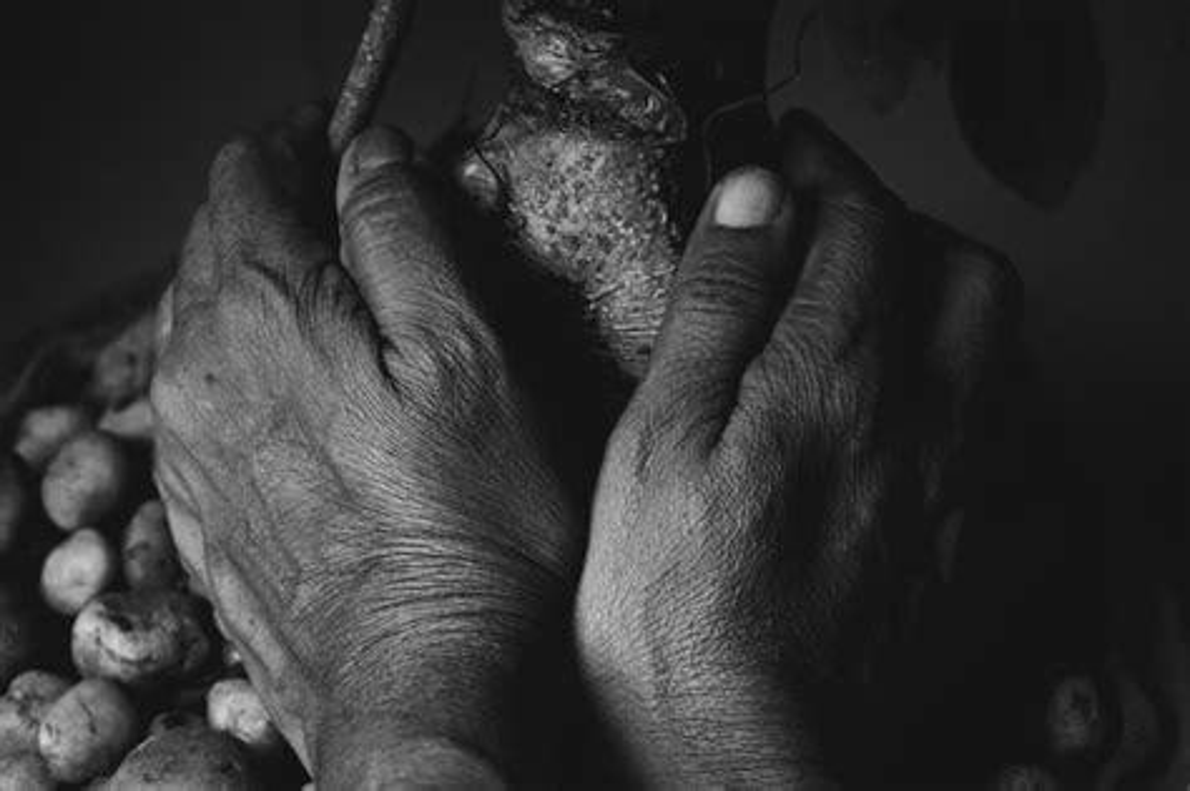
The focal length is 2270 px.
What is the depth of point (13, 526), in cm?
77.8
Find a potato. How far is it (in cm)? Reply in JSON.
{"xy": [139, 639], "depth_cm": 71.4}
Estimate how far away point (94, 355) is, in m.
0.878
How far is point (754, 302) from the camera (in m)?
0.608
